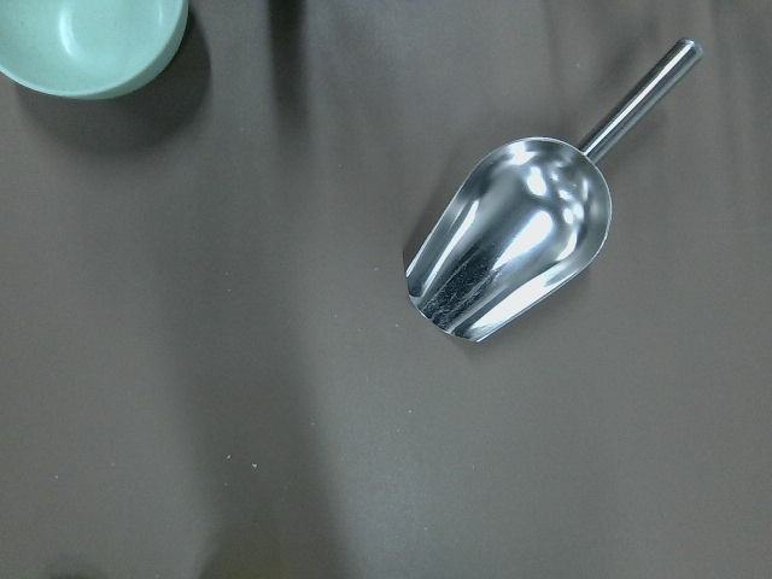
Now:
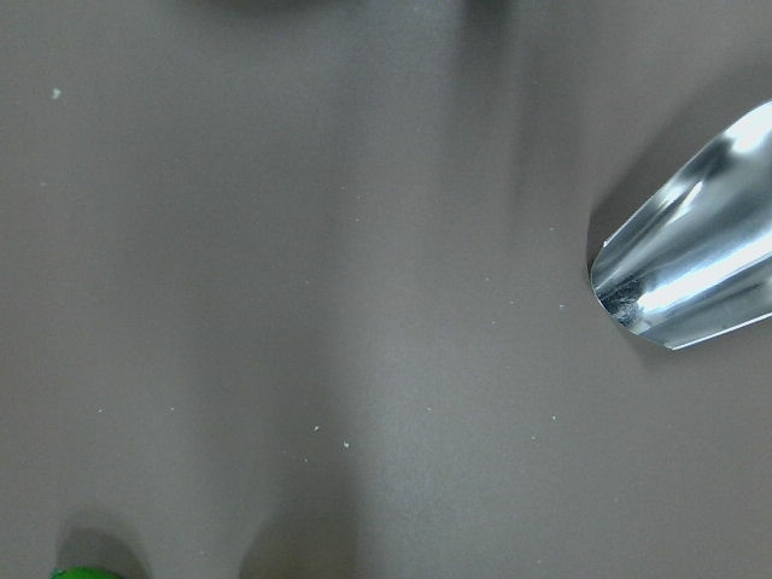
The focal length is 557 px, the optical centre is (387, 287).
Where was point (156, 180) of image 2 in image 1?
[69, 293]
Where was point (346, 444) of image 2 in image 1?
[255, 465]
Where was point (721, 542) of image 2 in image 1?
[560, 479]
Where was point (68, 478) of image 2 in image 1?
[42, 539]
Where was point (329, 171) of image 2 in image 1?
[199, 260]
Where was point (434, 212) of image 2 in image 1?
[283, 274]
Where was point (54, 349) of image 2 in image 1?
[14, 438]
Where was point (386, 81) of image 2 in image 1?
[227, 187]
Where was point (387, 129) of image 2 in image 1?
[235, 221]
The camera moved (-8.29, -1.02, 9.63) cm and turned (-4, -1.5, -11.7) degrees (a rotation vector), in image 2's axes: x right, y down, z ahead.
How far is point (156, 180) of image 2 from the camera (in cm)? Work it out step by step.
In image 1: (69, 293)
Lens distortion: small
Corrected for the turn = (69, 293) rotated by (4, 1.5, 11.7) degrees = (95, 192)
Disparity in x = 95 - 156 = -61 px
Pixels from centre = 95 - 387 = -292 px
Depth = (focal length * move right - pixels from centre * move ahead) / disparity = (557 * (-8.29) - (-292) * 9.63) / (-61) = (-4617.53 - (-2811.96)) / (-61) = -1805.57 / (-61) = 29.6 cm
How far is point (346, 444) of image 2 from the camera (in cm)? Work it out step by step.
In image 1: (255, 465)
Lens distortion: small
Corrected for the turn = (255, 465) rotated by (4, 1.5, 11.7) degrees = (244, 394)
Disparity in x = 244 - 346 = -102 px
Pixels from centre = 244 - 387 = -143 px
Depth = (focal length * move right - pixels from centre * move ahead) / disparity = (557 * (-8.29) - (-143) * 9.63) / (-102) = (-4617.53 - (-1377.09)) / (-102) = -3240.44 / (-102) = 31.8 cm
